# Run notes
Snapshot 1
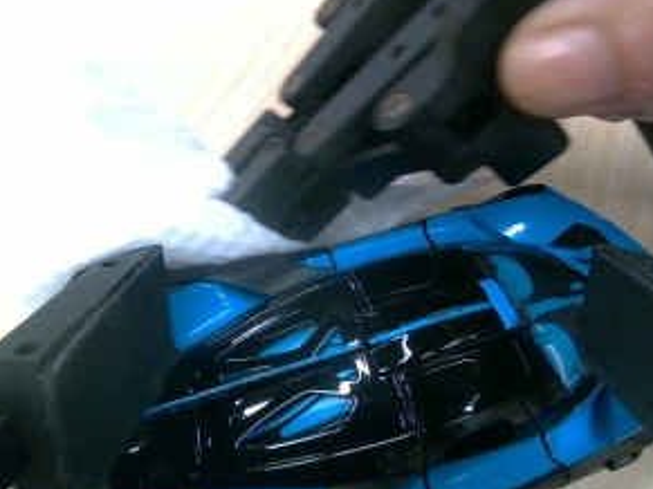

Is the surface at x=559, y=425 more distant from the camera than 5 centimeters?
yes
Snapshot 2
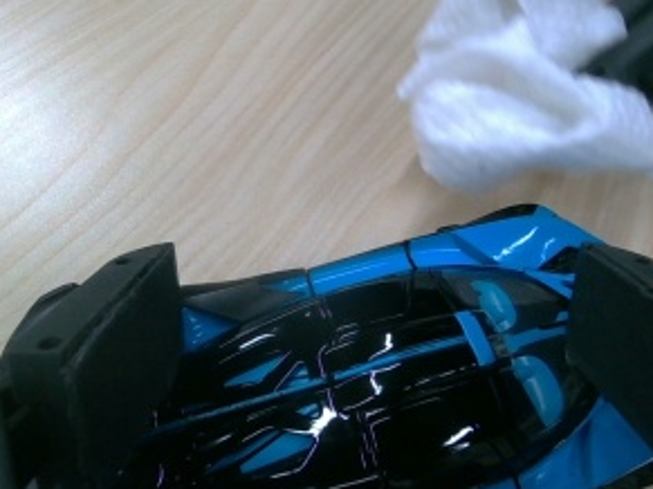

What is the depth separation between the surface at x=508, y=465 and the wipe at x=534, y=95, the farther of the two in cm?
approx. 2.5 centimeters
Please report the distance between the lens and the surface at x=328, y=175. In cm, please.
approx. 16.0 centimeters
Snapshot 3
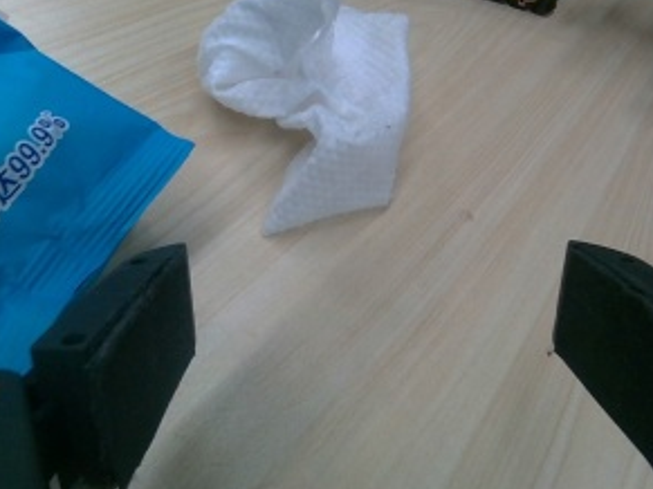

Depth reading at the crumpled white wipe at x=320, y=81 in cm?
approx. 17.6 centimeters
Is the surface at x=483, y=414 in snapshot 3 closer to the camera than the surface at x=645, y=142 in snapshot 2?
no
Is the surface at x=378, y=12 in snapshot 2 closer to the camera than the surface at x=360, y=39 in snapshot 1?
no
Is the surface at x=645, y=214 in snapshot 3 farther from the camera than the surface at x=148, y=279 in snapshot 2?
yes
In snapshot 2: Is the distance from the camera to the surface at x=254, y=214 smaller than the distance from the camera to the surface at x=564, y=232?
no
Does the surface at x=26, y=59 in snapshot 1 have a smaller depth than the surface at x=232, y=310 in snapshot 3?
no
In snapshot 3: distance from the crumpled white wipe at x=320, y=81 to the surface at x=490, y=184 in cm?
approx. 8.8 centimeters
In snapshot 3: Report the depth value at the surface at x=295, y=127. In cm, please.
approx. 17.4 centimeters
